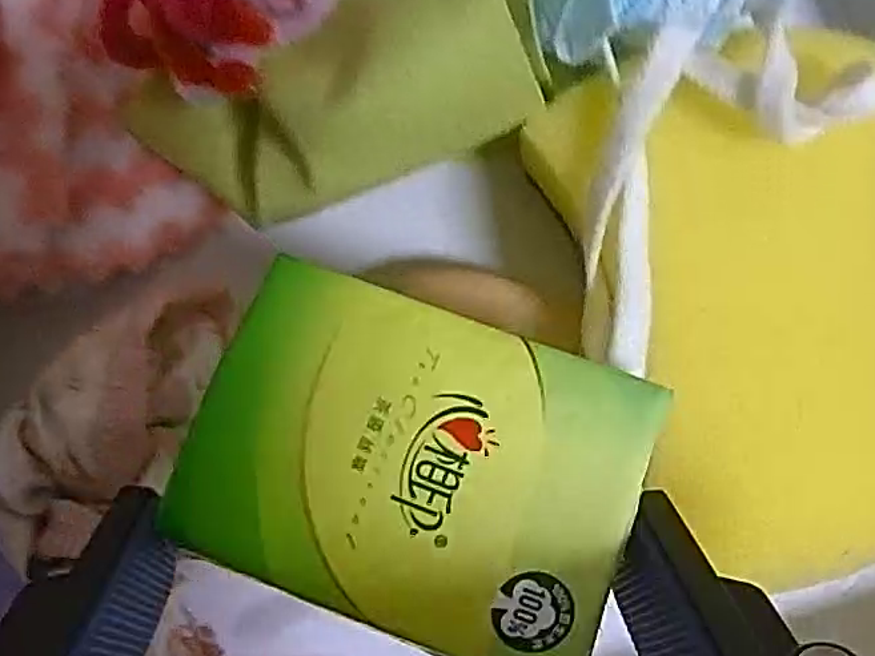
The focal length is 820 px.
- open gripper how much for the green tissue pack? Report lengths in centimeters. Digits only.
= 6.1
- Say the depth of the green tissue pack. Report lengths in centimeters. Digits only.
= 10.5
